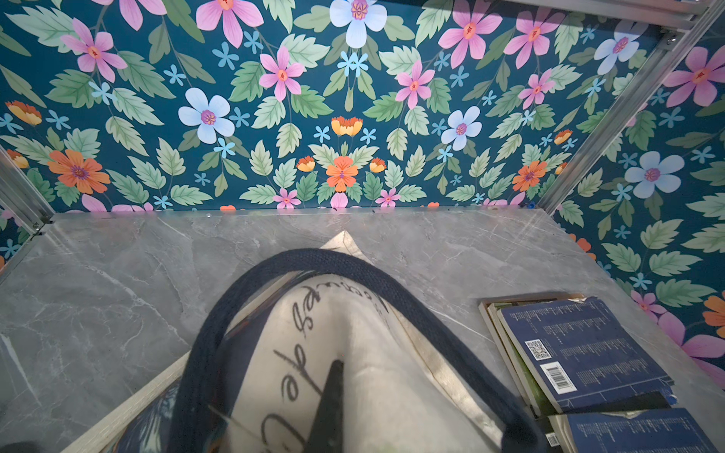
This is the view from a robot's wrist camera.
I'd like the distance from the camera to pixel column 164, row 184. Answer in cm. about 51.5 cm
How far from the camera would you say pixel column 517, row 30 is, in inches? about 17.0 in
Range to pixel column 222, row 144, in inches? about 19.1 in
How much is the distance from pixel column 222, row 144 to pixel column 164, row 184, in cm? about 15.0 cm
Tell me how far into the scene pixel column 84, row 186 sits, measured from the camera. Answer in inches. about 19.3 in
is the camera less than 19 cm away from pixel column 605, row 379 no
